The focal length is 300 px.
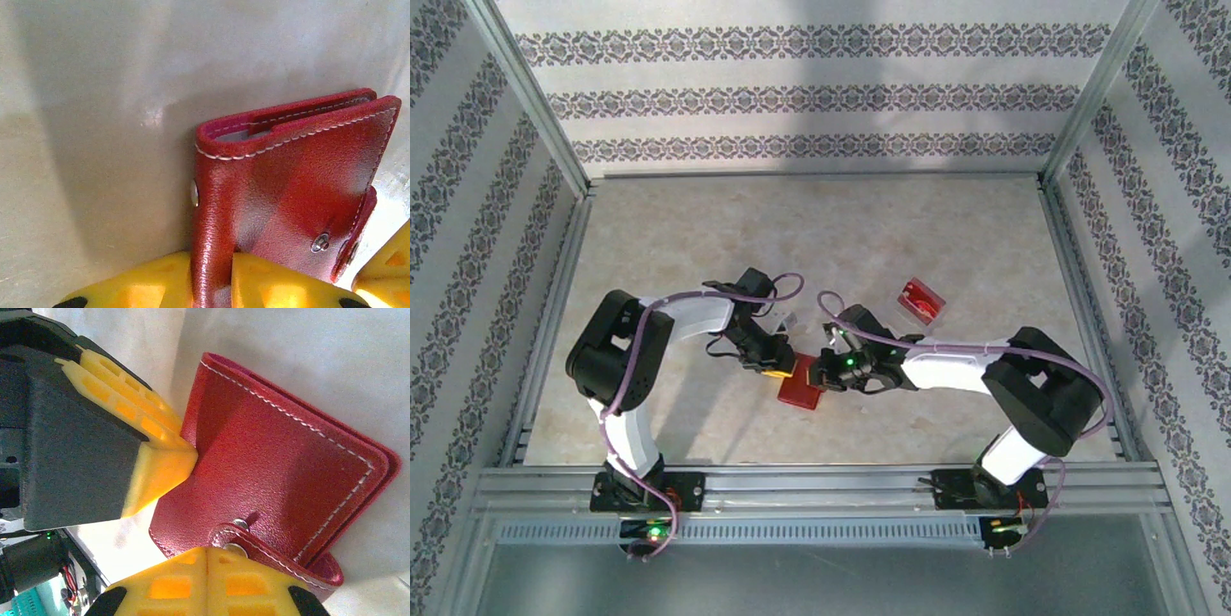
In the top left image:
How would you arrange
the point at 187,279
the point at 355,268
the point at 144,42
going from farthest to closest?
the point at 355,268 > the point at 187,279 > the point at 144,42

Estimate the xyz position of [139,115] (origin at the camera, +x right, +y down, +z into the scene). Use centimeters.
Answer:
(-1.3, -0.8, 6.3)

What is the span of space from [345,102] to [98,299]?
89 mm

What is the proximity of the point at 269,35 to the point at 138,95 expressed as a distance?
0.117 feet

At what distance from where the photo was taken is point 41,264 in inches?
2.54

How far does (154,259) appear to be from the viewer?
8.3 cm

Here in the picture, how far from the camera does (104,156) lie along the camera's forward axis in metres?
0.062

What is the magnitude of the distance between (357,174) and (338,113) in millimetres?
32

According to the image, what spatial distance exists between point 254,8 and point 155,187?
4.7 centimetres

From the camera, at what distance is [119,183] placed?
67mm

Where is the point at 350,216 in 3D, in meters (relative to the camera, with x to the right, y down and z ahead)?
(0.057, 0.025, 0.117)

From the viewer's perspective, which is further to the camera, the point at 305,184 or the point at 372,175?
the point at 372,175

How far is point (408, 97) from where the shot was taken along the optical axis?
13.4cm

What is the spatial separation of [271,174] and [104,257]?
4.5cm

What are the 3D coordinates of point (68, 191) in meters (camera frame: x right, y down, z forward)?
(-0.027, 0.008, 0.061)

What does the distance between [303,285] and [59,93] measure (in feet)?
0.214

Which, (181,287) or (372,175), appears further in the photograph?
(372,175)

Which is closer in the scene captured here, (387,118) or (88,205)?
(88,205)

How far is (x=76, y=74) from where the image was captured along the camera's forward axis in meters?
0.052

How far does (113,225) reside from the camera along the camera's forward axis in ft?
0.232

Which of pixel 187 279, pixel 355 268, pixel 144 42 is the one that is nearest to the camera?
pixel 144 42

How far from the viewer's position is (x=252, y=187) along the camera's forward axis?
0.238ft

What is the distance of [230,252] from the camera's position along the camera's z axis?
8.0cm
